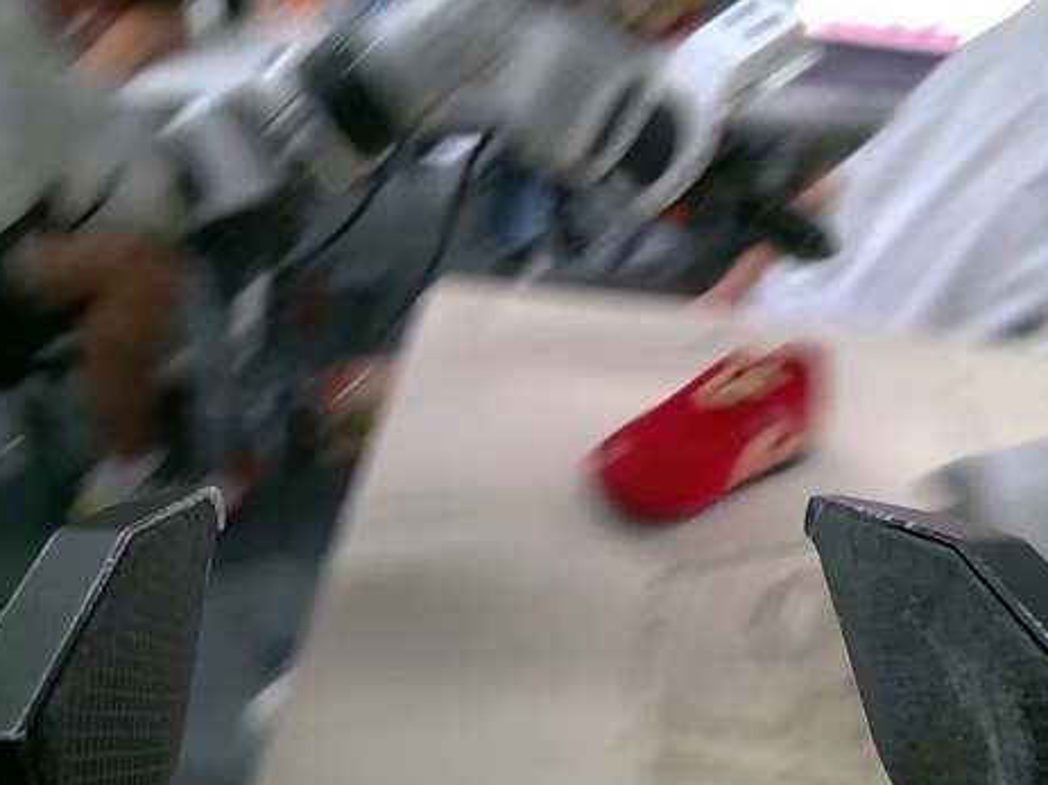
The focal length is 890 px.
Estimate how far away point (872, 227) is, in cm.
96.9
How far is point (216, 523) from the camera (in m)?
0.098
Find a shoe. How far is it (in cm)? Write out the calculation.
Position in the image: (743, 419)
Opposite edges: (692, 382), (745, 480)
Apparent span = √((745 − 692)² + (480 − 382)²) = 111 px
Actual span ≈ 6.2 cm
Depth = focal length × actual span ÷ apparent span = 890 × 6.2 ÷ 111 = 49.7 cm
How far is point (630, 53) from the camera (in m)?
0.365
